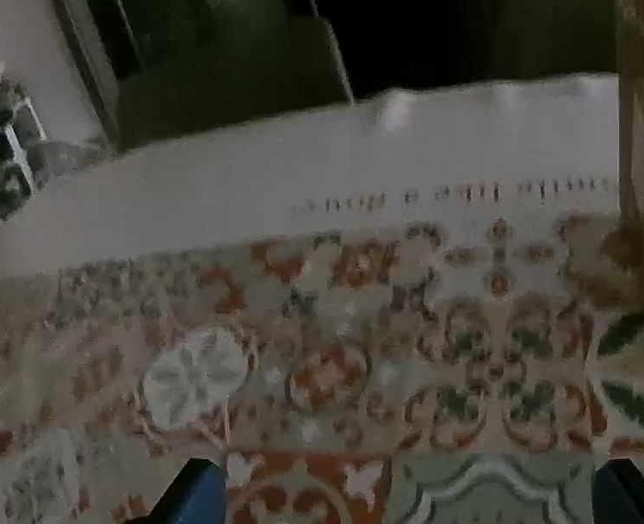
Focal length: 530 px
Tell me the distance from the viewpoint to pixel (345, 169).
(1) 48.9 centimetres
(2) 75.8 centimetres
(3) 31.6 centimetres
1
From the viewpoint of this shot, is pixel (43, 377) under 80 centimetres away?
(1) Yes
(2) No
1
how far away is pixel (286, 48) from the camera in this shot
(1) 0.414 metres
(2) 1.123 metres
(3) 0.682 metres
3
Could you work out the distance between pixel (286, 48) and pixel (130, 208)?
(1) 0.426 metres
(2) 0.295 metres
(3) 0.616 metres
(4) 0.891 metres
2
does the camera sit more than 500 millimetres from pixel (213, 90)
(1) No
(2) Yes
2
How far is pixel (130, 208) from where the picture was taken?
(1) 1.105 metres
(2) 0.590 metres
2
